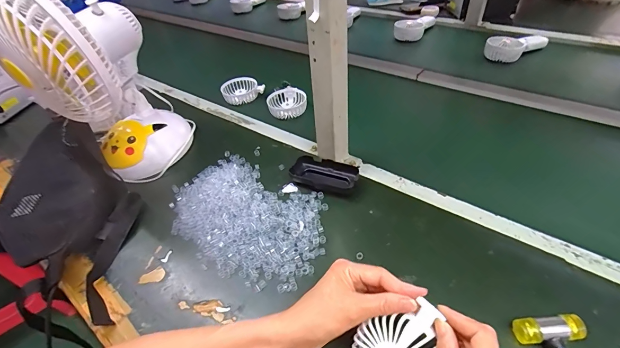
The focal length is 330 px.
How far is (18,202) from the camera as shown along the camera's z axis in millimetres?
503

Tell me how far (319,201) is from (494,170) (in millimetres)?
479

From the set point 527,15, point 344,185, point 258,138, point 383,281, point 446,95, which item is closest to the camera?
point 383,281

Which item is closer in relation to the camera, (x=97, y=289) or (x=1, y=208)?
(x=97, y=289)

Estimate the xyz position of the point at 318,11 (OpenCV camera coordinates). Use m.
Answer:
(0.011, -0.208, 0.421)

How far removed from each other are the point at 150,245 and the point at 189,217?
68 millimetres

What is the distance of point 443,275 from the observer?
411mm

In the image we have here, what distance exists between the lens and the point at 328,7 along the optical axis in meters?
0.414

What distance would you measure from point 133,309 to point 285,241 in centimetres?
21.1

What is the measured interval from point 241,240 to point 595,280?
44.1 cm

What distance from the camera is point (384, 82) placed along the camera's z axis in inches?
32.37

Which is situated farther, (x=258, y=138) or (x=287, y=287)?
(x=258, y=138)

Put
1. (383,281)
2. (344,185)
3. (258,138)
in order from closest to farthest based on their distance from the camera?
(383,281), (344,185), (258,138)

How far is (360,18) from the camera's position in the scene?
3.823ft

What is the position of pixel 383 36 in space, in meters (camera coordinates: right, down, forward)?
(0.245, -0.462, 1.102)

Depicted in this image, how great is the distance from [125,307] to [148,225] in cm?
12.7

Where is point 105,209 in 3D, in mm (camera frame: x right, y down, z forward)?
(-313, 54, 505)

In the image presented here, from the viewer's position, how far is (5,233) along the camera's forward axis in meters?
0.464

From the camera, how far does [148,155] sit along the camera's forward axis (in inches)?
23.17

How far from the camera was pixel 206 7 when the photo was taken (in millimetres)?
1514

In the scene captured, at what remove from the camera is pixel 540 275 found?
396 millimetres

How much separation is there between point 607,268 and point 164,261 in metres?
0.577

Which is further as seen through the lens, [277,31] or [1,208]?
[277,31]
